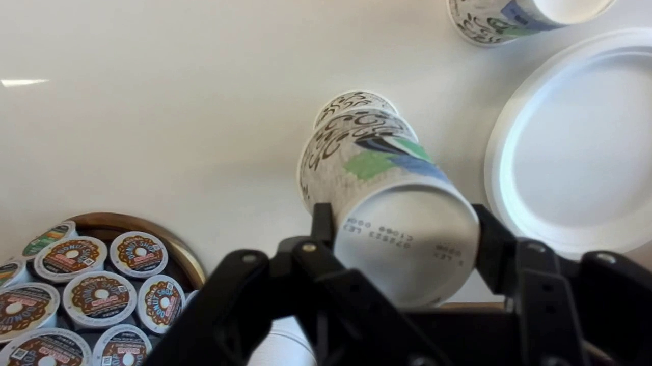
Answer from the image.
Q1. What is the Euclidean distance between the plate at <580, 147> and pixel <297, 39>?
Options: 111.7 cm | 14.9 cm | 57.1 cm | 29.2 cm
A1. 29.2 cm

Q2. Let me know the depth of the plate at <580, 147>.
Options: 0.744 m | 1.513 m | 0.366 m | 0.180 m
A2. 0.366 m

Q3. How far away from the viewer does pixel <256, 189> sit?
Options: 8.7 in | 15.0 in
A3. 15.0 in

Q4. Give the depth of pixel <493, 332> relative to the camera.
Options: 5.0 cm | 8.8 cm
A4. 8.8 cm

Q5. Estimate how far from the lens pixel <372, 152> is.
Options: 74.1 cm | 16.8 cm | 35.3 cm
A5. 16.8 cm

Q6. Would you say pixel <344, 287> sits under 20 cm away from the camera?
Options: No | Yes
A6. Yes

